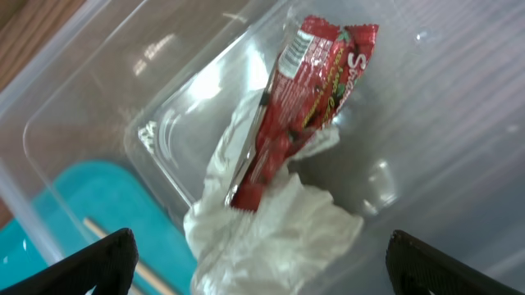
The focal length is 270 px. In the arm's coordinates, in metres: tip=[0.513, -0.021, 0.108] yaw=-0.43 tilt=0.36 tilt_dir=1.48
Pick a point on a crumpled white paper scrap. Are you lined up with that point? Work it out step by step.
Crumpled white paper scrap: at (271, 225)
Spot straight below the gripper: (274, 194)
Gap right in the picture ≈ -0.002 m
Gap up in the picture ≈ -0.020 m
Picture right, in the arm's axes = (cos(yaw), sin(yaw)) = (cos(-0.43), sin(-0.43)) = (0.909, -0.417)
Picture up, in the arm's axes = (-sin(yaw), cos(yaw)) = (0.417, 0.909)
Move = gap right * picture right + gap up * picture up = -0.002 * (0.909, -0.417) + (-0.020) * (0.417, 0.909) = (-0.010, -0.017) m
Goal = tip + move = (0.513, -0.021) + (-0.010, -0.017) = (0.503, -0.038) m
Length of the move = sqrt((-0.010)^2 + (-0.017)^2) = 0.01972 m
Lined up (within 0.02 m)? 0.01972 < 0.02, so yes
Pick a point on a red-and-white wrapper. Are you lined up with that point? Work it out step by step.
Red-and-white wrapper: at (308, 90)
Spot straight below the gripper: (274, 194)
Gap right in the picture ≈ 0.018 m
Gap up in the picture ≈ 0.061 m
Picture right, in the arm's axes = (cos(yaw), sin(yaw)) = (cos(-0.43), sin(-0.43)) = (0.909, -0.417)
Picture up, in the arm's axes = (-sin(yaw), cos(yaw)) = (0.417, 0.909)
Move = gap right * picture right + gap up * picture up = 0.018 * (0.909, -0.417) + 0.061 * (0.417, 0.909) = (0.042, 0.048) m
Goal = tip + move = (0.513, -0.021) + (0.042, 0.048) = (0.555, 0.027) m
Length of the move = sqrt(0.042^2 + 0.048^2) = 0.064 m
Lined up (within 0.02 m)? 0.064 >= 0.02, so no
